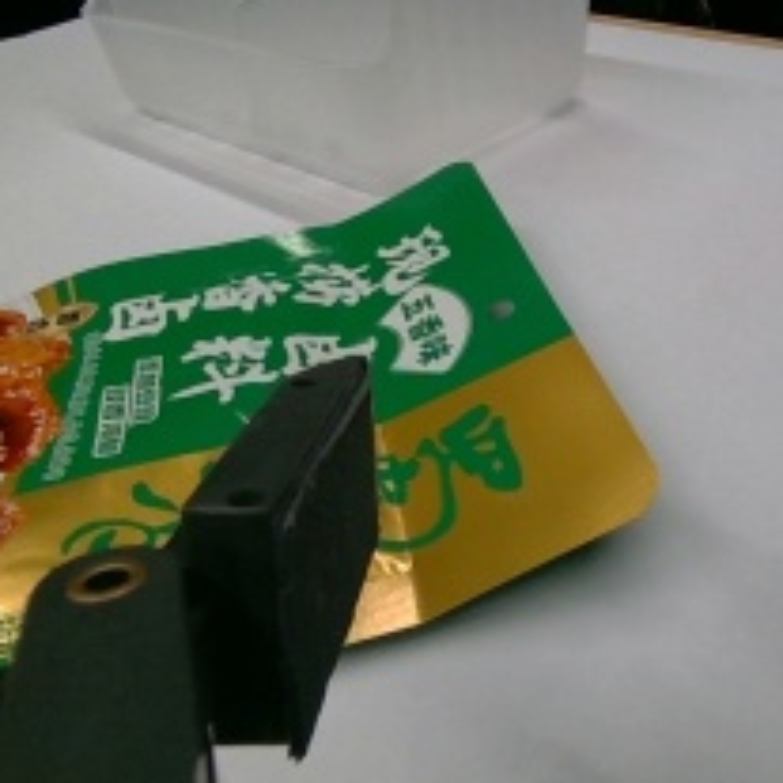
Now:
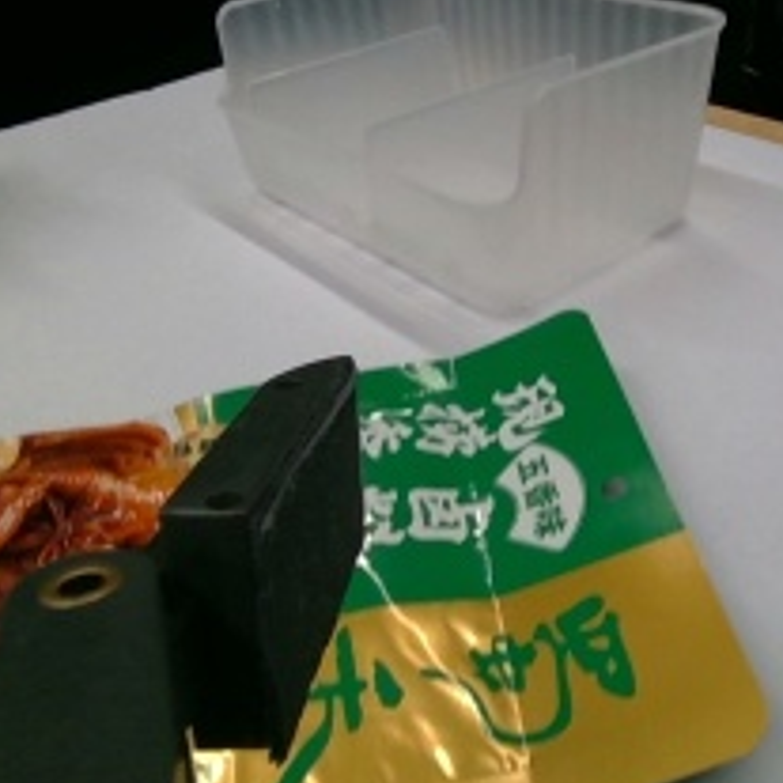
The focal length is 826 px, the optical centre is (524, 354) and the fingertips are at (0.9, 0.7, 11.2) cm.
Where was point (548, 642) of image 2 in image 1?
[432, 454]
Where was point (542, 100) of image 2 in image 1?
out of view
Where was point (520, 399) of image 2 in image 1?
[404, 249]
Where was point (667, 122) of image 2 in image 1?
out of view
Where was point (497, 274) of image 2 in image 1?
[380, 149]
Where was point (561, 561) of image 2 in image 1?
[446, 381]
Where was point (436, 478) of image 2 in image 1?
[316, 326]
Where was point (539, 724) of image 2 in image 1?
[422, 529]
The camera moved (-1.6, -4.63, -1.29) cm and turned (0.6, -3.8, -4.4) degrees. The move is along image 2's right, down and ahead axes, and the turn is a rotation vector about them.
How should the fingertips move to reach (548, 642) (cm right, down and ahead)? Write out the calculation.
In image 1: (432, 454)
Lens distortion: small
With the camera's turn undone = (432, 454) rotated by (-0.6, 3.8, 4.4) degrees = (479, 457)
Disparity in y = 457 - 642 = -185 px
Pixels from centre = 457 - 354 = 103 px
Depth = (focal length * move down - pixels from centre * move ahead) / disparity = (826 * (-4.63) - 103 * (-1.29)) / (-185) = (-3824.38 - (-132.87)) / (-185) = -3691.51 / (-185) = 20.0 cm
Right of the camera = (x - centre x) * depth / focal length = (548 - 524) * 20.0 / 826 = 0.6 cm
Down from the camera = (y - centre y) * depth / focal length = (642 - 354) * 20.0 / 826 = 7.0 cm
From the fingertips = (right, down, depth) - fingertips = (0.6, 7.0, 20.0) - (0.9, 0.7, 11.2) = (-0.3, 6.3, 8.8) cm
Between the fingers? no
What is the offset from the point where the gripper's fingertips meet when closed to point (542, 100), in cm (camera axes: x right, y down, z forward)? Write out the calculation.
In image 1: out of view, so can't triangulate
Depth: about 27.8 cm
Right of the camera = (x - centre x) * depth / focal length = (542 - 524) * 27.8 / 826 = 0.6 cm
Down from the camera = (y - centre y) * depth / focal length = (100 - 354) * 27.8 / 826 = -8.5 cm
From the fingertips = (right, down, depth) - fingertips = (0.6, -8.5, 27.8) - (0.9, 0.7, 11.2) = (-0.3, -9.2, 16.6) cm
Between the fingers? no
